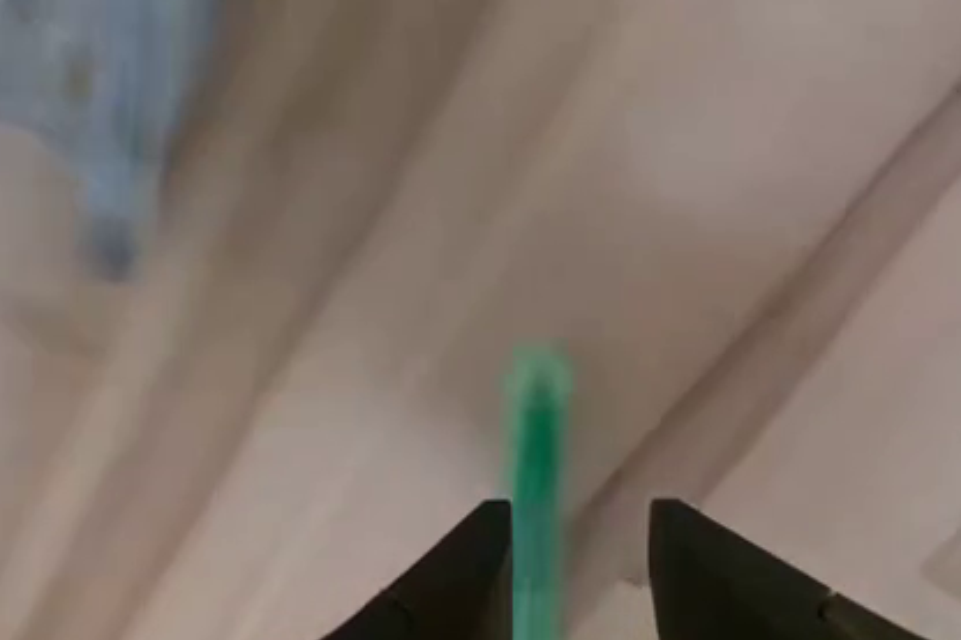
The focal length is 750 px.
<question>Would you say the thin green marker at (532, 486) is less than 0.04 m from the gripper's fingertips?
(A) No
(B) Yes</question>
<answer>B</answer>
